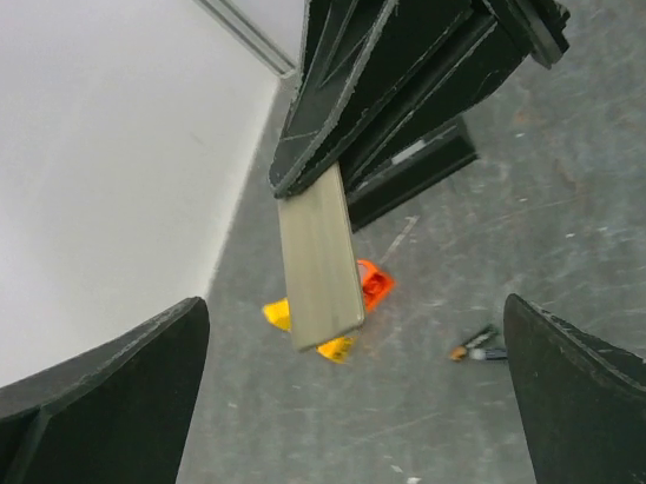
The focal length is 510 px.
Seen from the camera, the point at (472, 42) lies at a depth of 14.2 cm.
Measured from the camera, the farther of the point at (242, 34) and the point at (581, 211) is the point at (242, 34).
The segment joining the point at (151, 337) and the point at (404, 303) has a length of 36.7 cm.
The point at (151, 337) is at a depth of 11.4 cm.
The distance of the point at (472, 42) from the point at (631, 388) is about 10.3 cm.
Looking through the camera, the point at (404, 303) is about 46.1 cm away.
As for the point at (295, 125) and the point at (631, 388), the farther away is the point at (295, 125).
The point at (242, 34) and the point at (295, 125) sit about 75.6 cm from each other.
